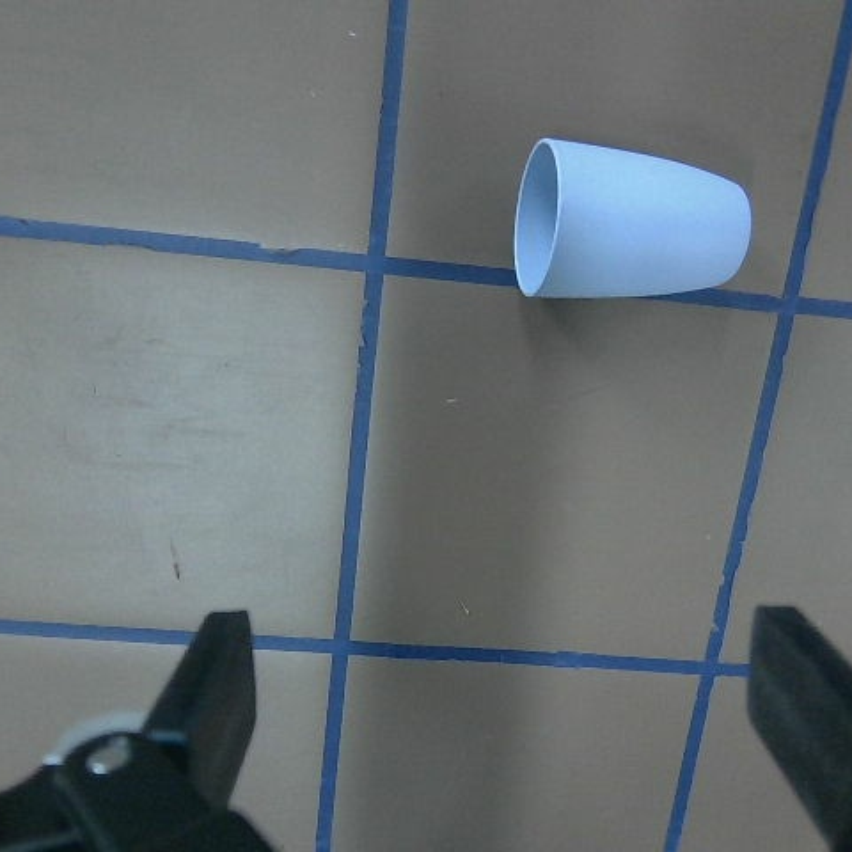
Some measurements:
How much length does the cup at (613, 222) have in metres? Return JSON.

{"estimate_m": 0.116}

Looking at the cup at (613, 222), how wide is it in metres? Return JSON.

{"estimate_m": 0.068}

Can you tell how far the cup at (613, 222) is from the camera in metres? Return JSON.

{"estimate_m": 0.387}

